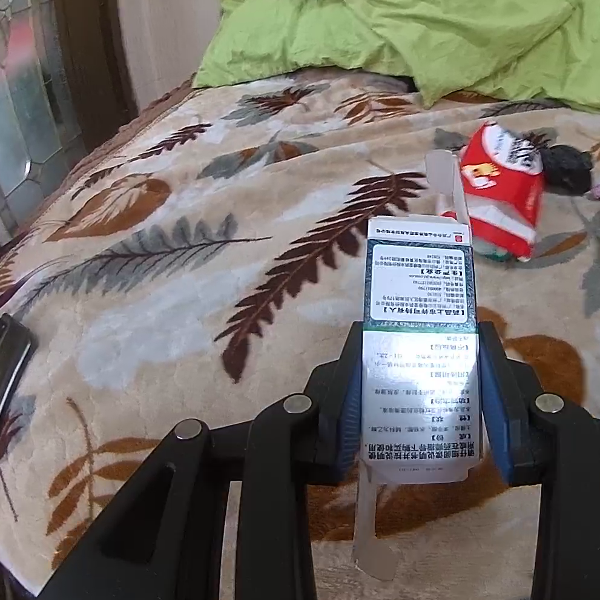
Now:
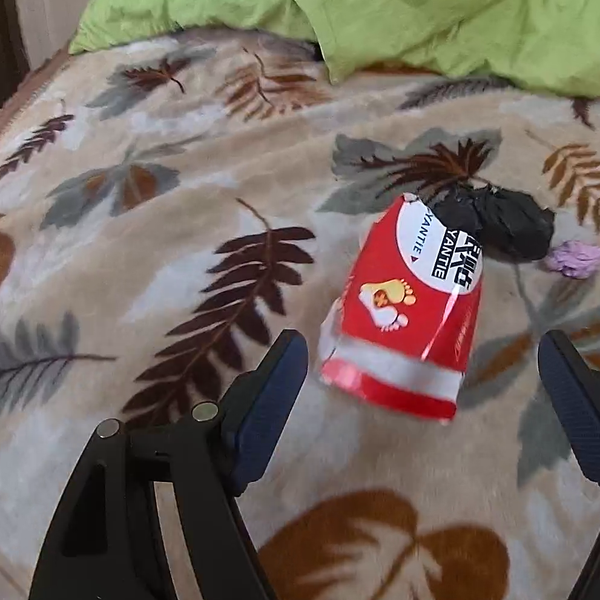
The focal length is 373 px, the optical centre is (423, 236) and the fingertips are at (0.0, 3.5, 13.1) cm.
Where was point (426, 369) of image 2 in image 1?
[510, 216]
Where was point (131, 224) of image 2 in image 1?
[286, 167]
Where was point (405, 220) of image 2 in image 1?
[489, 135]
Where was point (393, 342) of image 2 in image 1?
[487, 194]
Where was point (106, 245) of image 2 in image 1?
[267, 177]
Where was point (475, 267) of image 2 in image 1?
[536, 159]
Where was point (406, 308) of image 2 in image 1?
[494, 177]
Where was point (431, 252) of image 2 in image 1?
[506, 149]
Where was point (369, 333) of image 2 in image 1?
[470, 190]
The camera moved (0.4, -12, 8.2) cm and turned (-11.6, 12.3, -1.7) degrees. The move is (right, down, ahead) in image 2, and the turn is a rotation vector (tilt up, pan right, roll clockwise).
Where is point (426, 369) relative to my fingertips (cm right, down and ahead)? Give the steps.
Match in image 1: (510, 216)
Lens distortion: small
With the camera's turn undone = (510, 216) rotated by (11.6, -12.3, 1.7) degrees = (431, 141)
Shift in y = 141 - 369 = -228 px
Pixels from centre = 141 - 236 = -95 px
Depth = (focal length * move down - pixels from centre * move ahead) / shift = (373 * (-12) - (-95) * 8.2) / (-228) = (-4476 - (-779)) / (-228) = -3697 / (-228) = 16.2 cm
Right of the camera: about 0.1 cm
Down from the camera: about 6.0 cm
Offset = (right, down, depth) - fingertips = (0.1, 6.0, 16.2) - (0.0, 3.5, 13.1) = (0.1, 2.5, 3.1) cm
Between the fingers? no
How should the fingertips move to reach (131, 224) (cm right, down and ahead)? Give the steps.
Match in image 1: (286, 167)
Lens distortion: large, but it has little effect on this depth
With the camera's turn undone = (286, 167) rotated by (11.6, -12.3, 1.7) degrees = (176, 65)
Shift in y = 65 - 224 = -159 px
Pixels from centre = 65 - 236 = -171 px
Depth = (focal length * move down - pixels from centre * move ahead) / shift = (373 * (-12) - (-171) * 8.2) / (-159) = (-4476 - (-1402.2)) / (-159) = -3073.8 / (-159) = 19.3 cm
Right of the camera: about -19.6 cm
Down from the camera: about -0.8 cm
Offset = (right, down, depth) - fingertips = (-19.6, -0.8, 19.3) - (0.0, 3.5, 13.1) = (-19.6, -4.3, 6.2) cm
Between the fingers? no
